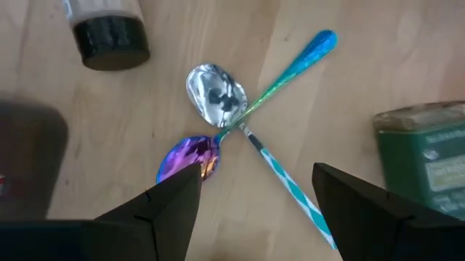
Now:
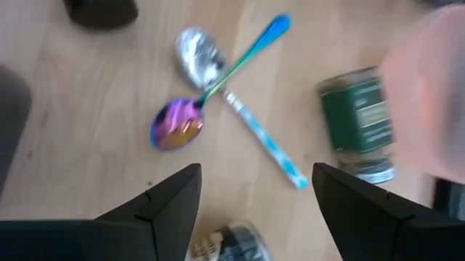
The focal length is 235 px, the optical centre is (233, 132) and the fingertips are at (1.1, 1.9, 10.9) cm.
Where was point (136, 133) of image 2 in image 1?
[152, 169]
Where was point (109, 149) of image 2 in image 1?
[129, 183]
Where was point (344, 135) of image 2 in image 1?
[406, 191]
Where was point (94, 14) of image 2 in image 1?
[106, 61]
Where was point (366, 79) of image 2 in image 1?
[447, 120]
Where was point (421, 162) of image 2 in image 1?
out of view
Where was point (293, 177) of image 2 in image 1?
[324, 233]
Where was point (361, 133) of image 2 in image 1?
[431, 196]
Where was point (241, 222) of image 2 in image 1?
out of view
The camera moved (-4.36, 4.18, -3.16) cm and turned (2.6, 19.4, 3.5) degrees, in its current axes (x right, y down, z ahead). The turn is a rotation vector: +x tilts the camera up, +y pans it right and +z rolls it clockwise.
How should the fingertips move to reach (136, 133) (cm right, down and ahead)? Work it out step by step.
In image 1: (152, 169)
Lens distortion: small
Without the rotation = (152, 169) rotated by (-2.6, -19.4, -3.5) degrees = (49, 198)
Parallax in x = 49 - 136 = -87 px
Pixels from centre = 49 - 233 = -184 px
Depth = (focal length × move right - pixels from centre × move ahead) / parallax = (235 × (-4.36) - (-184) × (-3.16)) / (-87) = (-1024.6 - 581.44) / (-87) = -1606.04 / (-87) = 18.5 cm
Right of the camera = (x - centre x) × depth / focal length = (136 - 233) × 18.5 / 235 = -7.6 cm
Down from the camera = (y - centre y) × depth / focal length = (133 - 132) × 18.5 / 235 = 0.1 cm
Offset = (right, down, depth) - fingertips = (-7.6, 0.1, 18.5) - (1.1, 1.9, 10.9) = (-8.7, -1.8, 7.6) cm
Between the fingers? no
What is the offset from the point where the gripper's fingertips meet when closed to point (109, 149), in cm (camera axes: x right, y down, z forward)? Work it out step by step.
In image 1: (129, 183)
Lens distortion: small
Without the rotation = (129, 183) rotated by (-2.6, -19.4, -3.5) degrees = (14, 220)
Parallax in x = 14 - 109 = -95 px
Pixels from centre = 14 - 233 = -219 px
Depth = (focal length × move right - pixels from centre × move ahead) / parallax = (235 × (-4.36) - (-219) × (-3.16)) / (-95) = (-1024.6 - 692.04) / (-95) = -1716.64 / (-95) = 18.1 cm
Right of the camera = (x - centre x) × depth / focal length = (109 - 233) × 18.1 / 235 = -9.6 cm
Down from the camera = (y - centre y) × depth / focal length = (149 - 132) × 18.1 / 235 = 1.3 cm
Offset = (right, down, depth) - fingertips = (-9.6, 1.3, 18.1) - (1.1, 1.9, 10.9) = (-10.7, -0.6, 7.2) cm
Between the fingers? no
